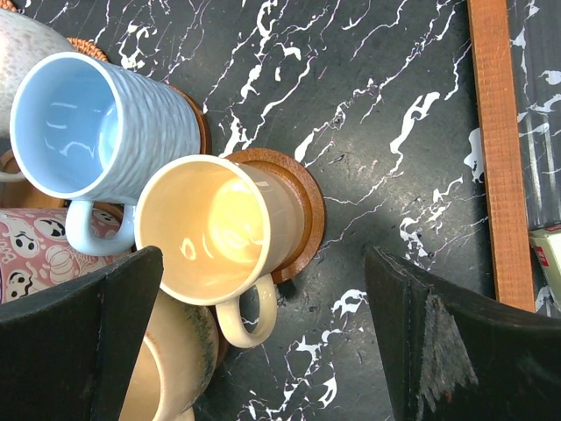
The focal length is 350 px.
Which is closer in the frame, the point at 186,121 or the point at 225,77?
the point at 186,121

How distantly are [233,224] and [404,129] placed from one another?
149 mm

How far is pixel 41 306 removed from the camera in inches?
3.11

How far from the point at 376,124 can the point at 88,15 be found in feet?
0.935

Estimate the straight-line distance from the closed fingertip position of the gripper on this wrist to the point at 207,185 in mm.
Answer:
106

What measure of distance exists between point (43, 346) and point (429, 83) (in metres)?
0.267

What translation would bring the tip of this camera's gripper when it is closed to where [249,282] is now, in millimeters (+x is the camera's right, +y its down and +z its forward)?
(-8, 19, 29)

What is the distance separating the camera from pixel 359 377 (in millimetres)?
269

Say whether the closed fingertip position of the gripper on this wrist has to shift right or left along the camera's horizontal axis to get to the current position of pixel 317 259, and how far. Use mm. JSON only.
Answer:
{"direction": "right", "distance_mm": 37}

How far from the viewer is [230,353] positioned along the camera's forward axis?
29.5 cm

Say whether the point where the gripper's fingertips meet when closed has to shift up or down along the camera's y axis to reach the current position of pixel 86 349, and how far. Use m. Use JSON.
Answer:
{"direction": "down", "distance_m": 0.018}

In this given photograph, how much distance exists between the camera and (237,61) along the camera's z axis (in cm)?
28.5

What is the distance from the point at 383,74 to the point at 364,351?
0.211 meters

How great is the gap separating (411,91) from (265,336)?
7.93 inches

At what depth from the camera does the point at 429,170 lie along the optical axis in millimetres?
251

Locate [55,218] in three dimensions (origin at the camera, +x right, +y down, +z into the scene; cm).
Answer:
(-16.2, 0.4, 24.5)

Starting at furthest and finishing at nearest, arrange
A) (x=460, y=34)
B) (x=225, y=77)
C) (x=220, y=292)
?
(x=225, y=77) > (x=460, y=34) > (x=220, y=292)

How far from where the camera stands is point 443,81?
24.7 cm

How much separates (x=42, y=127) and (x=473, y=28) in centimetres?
29.9

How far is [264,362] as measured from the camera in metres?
0.288

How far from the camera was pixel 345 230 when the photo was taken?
268 mm

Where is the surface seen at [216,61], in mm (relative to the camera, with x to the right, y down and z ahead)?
(-55, -128, 290)

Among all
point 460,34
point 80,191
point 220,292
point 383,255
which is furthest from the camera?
point 460,34

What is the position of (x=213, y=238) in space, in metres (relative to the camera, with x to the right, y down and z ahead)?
(-0.053, 0.019, 0.271)

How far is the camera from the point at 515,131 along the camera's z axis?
0.215 meters

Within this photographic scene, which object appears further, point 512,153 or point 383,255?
point 512,153

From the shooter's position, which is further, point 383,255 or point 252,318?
point 252,318
